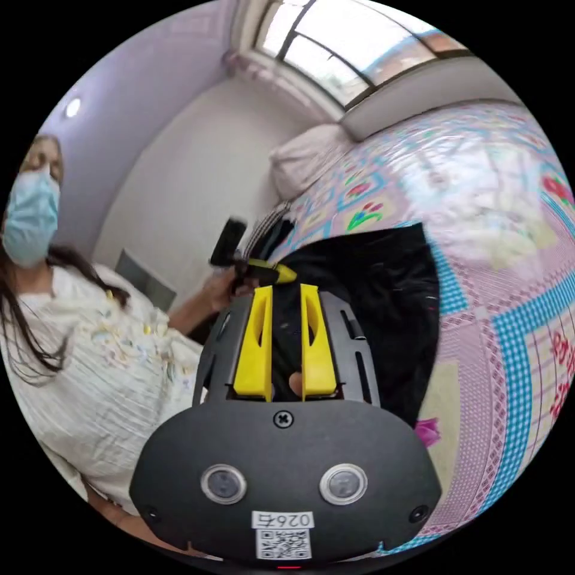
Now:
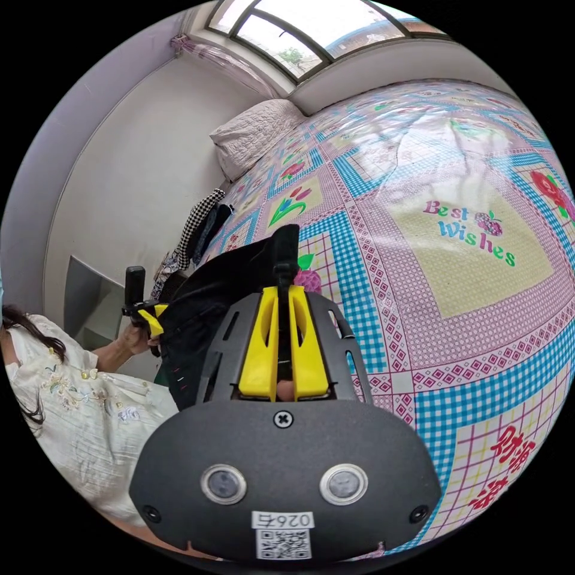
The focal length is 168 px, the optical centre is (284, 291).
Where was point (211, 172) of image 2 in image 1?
[267, 193]
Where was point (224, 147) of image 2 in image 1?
[282, 169]
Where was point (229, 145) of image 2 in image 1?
[287, 167]
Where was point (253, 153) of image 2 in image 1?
[308, 176]
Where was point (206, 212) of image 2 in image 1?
[273, 224]
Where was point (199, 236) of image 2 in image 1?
[264, 245]
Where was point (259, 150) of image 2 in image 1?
[313, 173]
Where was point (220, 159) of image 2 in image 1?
[277, 181]
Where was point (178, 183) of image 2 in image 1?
[235, 199]
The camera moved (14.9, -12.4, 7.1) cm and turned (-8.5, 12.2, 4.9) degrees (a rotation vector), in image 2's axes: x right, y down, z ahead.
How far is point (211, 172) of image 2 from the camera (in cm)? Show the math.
Same point in image 1: (267, 193)
Lens distortion: too large to triangulate
Depth by eye ≈ 186.8 cm
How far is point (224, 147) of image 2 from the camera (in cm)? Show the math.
Same point in image 1: (282, 169)
Lens distortion: too large to triangulate
Depth by eye ≈ 149.4 cm
